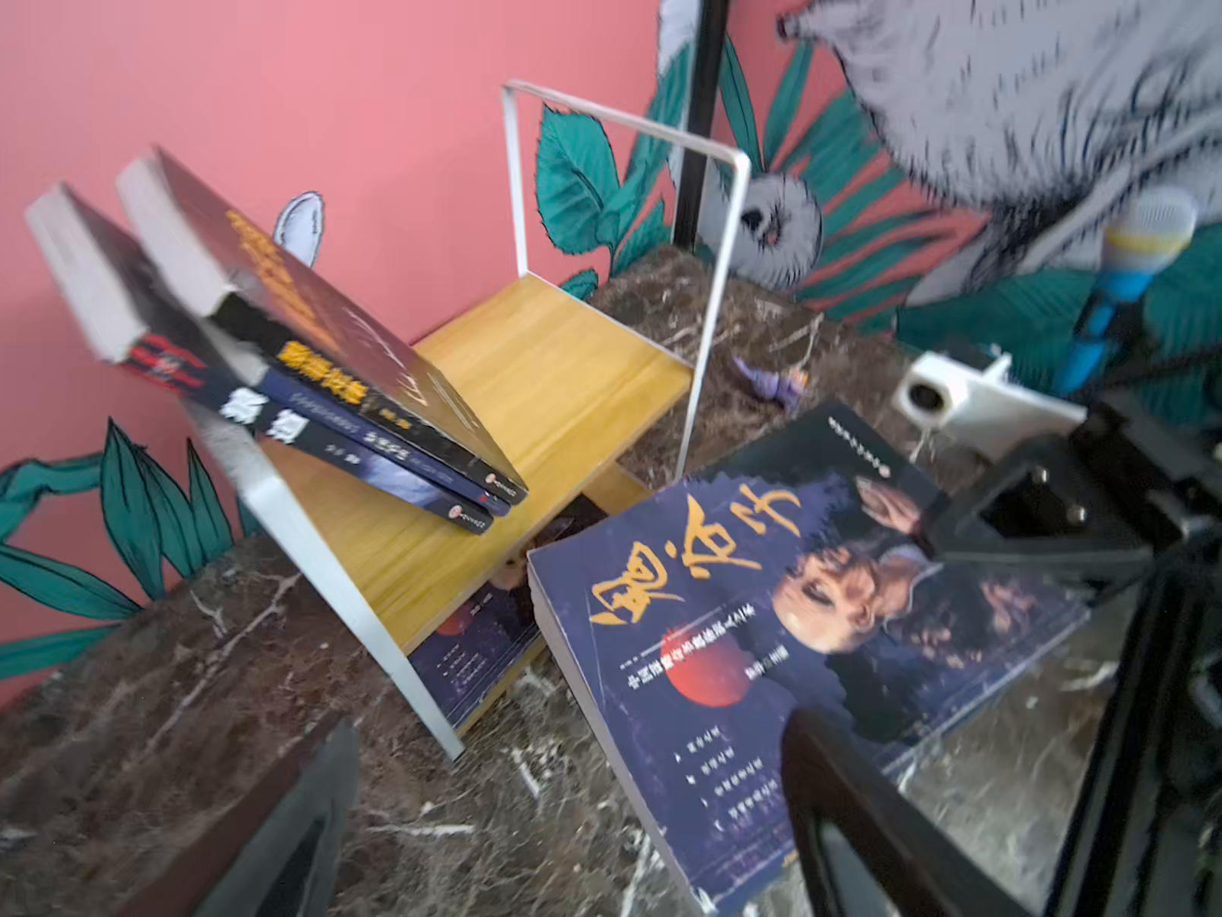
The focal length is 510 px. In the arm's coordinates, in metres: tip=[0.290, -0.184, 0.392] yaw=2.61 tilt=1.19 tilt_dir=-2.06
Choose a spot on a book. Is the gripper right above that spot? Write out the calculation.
Book: at (754, 597)
Spot straight below the gripper: (616, 878)
Gap right in the image: about 0.076 m
Gap up in the image: about 0.084 m
Image right, in the arm's axes = (cos(yaw), sin(yaw)) = (cos(2.61), sin(2.61)) = (-0.862, 0.507)
Image up, in the arm's axes = (-sin(yaw), cos(yaw)) = (-0.507, -0.862)
Move = gap right * image right + gap up * image up = 0.076 * (-0.862, 0.507) + 0.084 * (-0.507, -0.862) = (-0.108, -0.034) m
Goal = tip + move = (0.290, -0.184) + (-0.108, -0.034) = (0.182, -0.218) m
Length of the move = sqrt((-0.108)^2 + (-0.034)^2) = 0.113 m
Lined up (within 0.02 m)? 0.113 >= 0.02, so no
